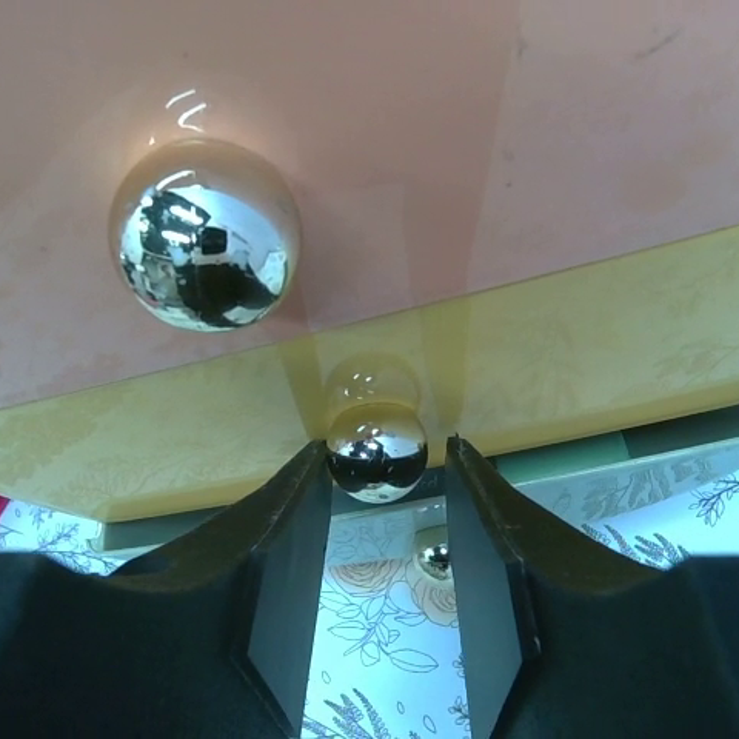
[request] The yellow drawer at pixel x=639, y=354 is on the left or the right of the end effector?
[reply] From what I can see, right.
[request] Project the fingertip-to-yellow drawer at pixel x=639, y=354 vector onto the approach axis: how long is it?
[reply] That'd be 0.5 centimeters.
